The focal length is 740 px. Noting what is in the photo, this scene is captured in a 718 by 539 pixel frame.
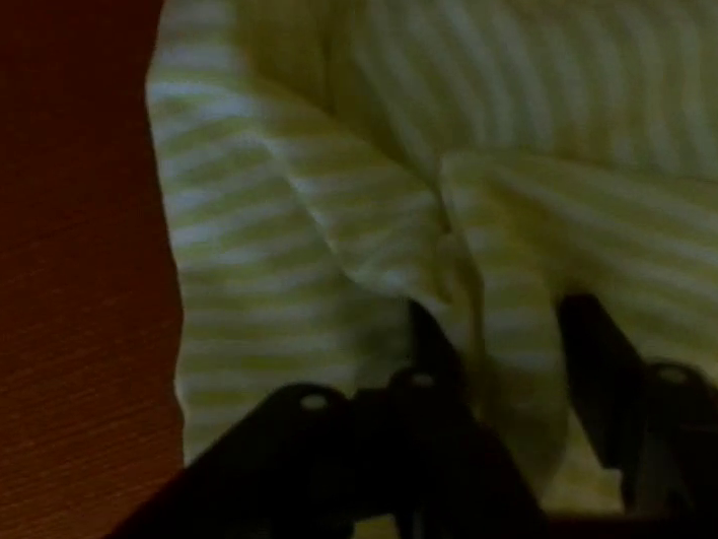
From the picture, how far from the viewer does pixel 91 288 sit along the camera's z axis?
0.200 meters

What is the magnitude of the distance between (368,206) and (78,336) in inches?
3.75

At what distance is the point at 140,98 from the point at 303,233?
0.075m

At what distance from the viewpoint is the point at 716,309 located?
0.509 ft

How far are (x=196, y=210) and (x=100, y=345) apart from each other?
62mm

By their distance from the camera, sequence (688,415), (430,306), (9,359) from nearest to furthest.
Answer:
(688,415), (430,306), (9,359)

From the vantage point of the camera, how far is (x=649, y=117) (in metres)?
0.151

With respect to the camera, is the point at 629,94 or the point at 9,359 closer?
the point at 629,94

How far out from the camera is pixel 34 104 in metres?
0.204

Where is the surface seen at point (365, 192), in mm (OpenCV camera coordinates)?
(1, -16, 154)

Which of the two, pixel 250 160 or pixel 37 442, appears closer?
pixel 250 160

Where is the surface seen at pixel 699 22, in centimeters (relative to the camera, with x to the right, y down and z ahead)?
(6.8, -4.9, 14.7)

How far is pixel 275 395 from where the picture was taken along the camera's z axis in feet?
0.403

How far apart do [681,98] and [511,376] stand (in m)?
0.066

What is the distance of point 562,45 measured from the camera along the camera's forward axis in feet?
0.488

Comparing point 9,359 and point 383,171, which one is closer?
point 383,171

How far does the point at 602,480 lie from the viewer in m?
0.154

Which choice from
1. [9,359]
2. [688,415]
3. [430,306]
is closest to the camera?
[688,415]

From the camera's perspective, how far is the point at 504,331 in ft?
0.477

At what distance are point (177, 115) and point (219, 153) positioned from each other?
1.2 cm

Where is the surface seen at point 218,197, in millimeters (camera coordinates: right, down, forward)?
(-30, -16, 160)

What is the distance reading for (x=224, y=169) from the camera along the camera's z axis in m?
0.159

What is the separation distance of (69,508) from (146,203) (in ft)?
0.293
